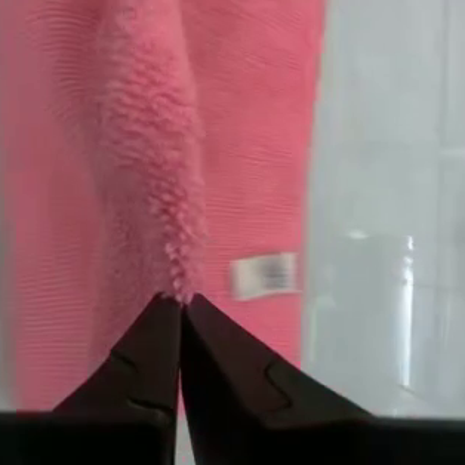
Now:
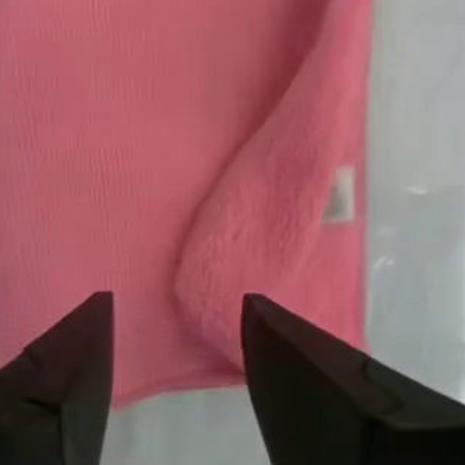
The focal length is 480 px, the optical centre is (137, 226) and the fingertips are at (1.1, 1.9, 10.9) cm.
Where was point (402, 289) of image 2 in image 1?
[342, 330]
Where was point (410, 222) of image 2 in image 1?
[350, 266]
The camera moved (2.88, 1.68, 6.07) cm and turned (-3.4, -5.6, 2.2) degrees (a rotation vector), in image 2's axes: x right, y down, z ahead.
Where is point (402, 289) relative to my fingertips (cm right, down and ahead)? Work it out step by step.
Same point in image 1: (342, 330)
Lens distortion: small
With the camera's turn undone = (342, 330) rotated by (3.4, 5.6, -2.2) degrees = (401, 296)
Parallax in y = 296 − 289 = 7 px, too small to triangulate
Depth ≈ 19.4 cm
Right of the camera = (x − centre x) × depth / focal length = (402 − 137) × 19.4 / 480 = 10.7 cm
Down from the camera = (y − centre y) × depth / focal length = (289 − 226) × 19.4 / 480 = 2.5 cm
Offset = (right, down, depth) − fingertips = (10.7, 2.5, 19.4) − (1.1, 1.9, 10.9) = (9.6, 0.6, 8.5) cm
Would the fingertips close on that exact spot? no
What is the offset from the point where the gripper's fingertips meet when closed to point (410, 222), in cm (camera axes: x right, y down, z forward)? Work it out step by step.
Same point in image 1: (350, 266)
Lens distortion: small
With the camera's turn undone = (350, 266) rotated by (3.4, 5.6, -2.2) degrees = (409, 229)
Parallax in y = 229 − 222 = 7 px, too small to triangulate
Depth ≈ 19.2 cm
Right of the camera = (x − centre x) × depth / focal length = (410 − 137) × 19.2 / 480 = 10.9 cm
Down from the camera = (y − centre y) × depth / focal length = (222 − 226) × 19.2 / 480 = -0.2 cm
Offset = (right, down, depth) − fingertips = (10.9, -0.2, 19.2) − (1.1, 1.9, 10.9) = (9.8, -2.1, 8.3) cm
Would the fingertips close on that exact spot? no
